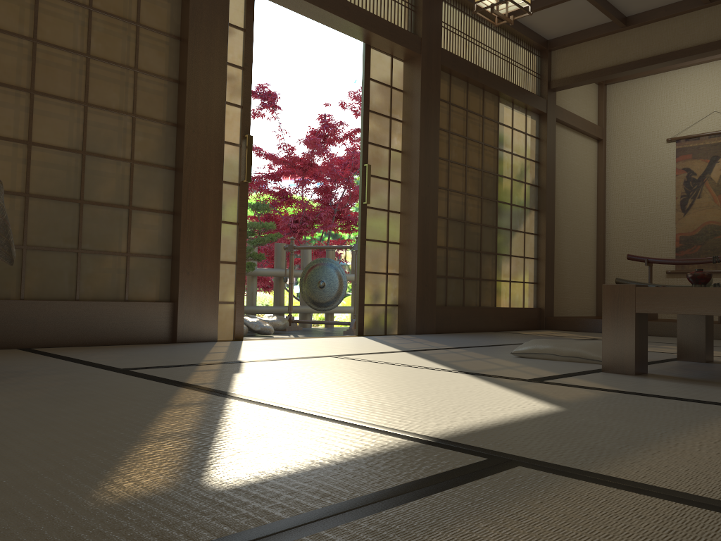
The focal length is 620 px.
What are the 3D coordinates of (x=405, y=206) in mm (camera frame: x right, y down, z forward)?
(359, -518, 5016)

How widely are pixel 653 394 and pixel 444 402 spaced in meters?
0.70

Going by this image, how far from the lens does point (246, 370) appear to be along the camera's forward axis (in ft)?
7.30

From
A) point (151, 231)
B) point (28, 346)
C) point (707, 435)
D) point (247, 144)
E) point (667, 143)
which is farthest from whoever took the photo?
point (667, 143)

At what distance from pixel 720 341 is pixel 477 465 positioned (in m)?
4.81

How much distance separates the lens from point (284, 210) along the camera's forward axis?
395 inches

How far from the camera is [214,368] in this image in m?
2.29

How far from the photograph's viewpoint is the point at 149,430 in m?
1.22

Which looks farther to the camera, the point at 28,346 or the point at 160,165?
the point at 160,165

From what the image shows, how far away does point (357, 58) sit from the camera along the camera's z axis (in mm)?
11968

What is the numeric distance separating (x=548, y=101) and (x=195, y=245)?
441 centimetres

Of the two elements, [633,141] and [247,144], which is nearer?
[247,144]

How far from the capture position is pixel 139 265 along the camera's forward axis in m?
3.37

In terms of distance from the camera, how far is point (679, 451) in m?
1.16

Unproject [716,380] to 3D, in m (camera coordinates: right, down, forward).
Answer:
(1.32, 0.41, 2.31)

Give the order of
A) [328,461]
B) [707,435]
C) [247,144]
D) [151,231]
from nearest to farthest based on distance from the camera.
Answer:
[328,461]
[707,435]
[151,231]
[247,144]

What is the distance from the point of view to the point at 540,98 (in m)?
6.34

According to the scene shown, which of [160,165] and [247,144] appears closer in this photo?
[160,165]

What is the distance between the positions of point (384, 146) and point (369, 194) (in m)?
0.47

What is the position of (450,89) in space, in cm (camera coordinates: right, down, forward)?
(77, -156, 539)

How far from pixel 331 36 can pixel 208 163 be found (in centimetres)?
909

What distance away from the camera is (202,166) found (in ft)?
11.7

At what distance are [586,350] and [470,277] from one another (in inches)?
107
